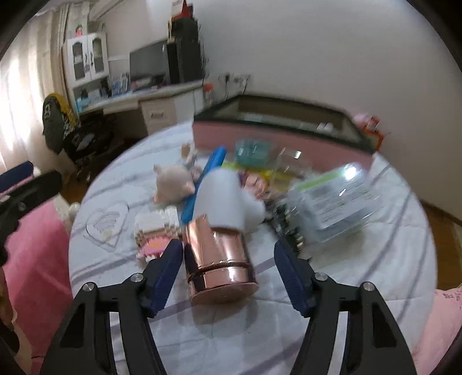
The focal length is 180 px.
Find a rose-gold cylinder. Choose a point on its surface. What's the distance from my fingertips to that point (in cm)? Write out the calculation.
Where the fingertips would meet: at (228, 246), depth ≈ 12.9 cm
Rose-gold cylinder: at (220, 272), depth ≈ 9.1 cm
Forward = object depth − fingertip depth = 9.1 − 12.9 = -3.8 cm
Right of the fingertips ≈ -0.5 cm
Down from the fingertips ≈ 0.4 cm
Straight-line distance = √(forward² + right² + down²) = √((-3.8)² + (-0.5)² + 0.4²) = 3.9 cm
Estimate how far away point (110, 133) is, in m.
1.491
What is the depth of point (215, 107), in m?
0.311
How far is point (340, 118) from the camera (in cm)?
33.2
